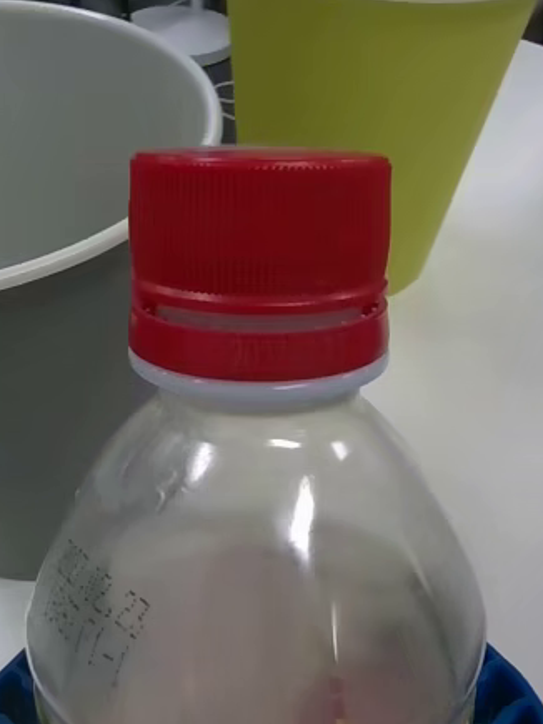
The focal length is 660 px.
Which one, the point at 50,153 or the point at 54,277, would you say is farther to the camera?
the point at 50,153

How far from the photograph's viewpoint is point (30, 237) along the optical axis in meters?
0.375

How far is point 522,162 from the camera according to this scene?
0.700 meters

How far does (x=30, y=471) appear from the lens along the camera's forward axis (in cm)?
26.5

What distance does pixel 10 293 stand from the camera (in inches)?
7.61

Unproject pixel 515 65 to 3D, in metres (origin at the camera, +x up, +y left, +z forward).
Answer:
(0.373, -0.308, 0.862)

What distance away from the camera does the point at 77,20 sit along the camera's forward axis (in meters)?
0.308

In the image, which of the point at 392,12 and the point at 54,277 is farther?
the point at 392,12

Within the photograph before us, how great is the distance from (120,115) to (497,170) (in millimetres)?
476

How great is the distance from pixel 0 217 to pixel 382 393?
0.884 ft

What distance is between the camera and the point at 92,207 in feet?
1.168

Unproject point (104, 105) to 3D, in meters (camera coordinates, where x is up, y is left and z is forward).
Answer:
(0.124, 0.081, 0.325)

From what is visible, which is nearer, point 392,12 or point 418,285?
point 392,12

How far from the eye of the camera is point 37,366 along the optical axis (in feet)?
0.729

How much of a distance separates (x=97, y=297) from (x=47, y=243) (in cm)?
18.1

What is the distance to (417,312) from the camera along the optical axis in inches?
20.73

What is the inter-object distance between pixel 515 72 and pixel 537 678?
753mm
